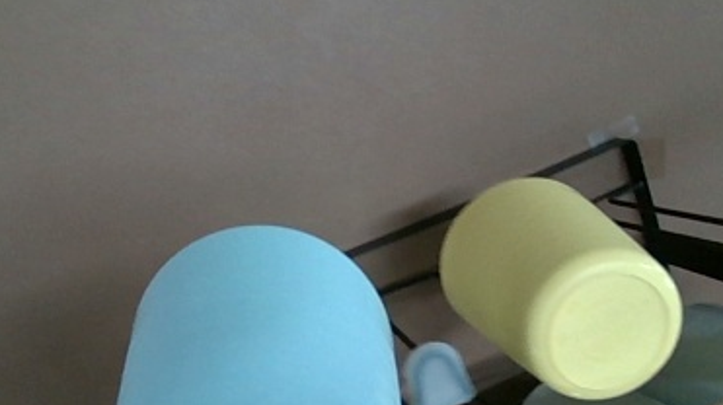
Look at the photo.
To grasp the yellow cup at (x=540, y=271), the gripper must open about 0.060 m.
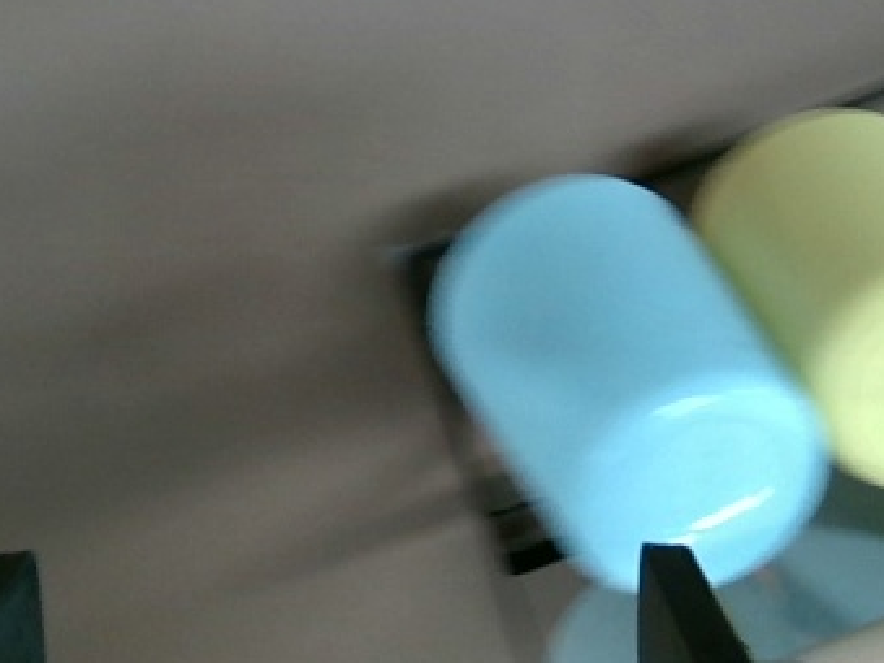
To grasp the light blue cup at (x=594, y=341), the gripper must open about 0.065 m.
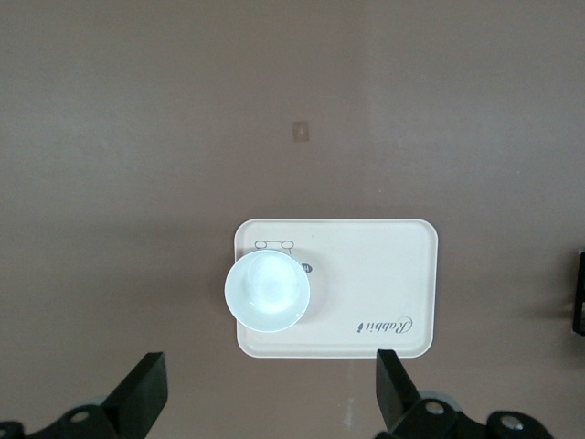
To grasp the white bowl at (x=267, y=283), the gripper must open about 0.119 m.
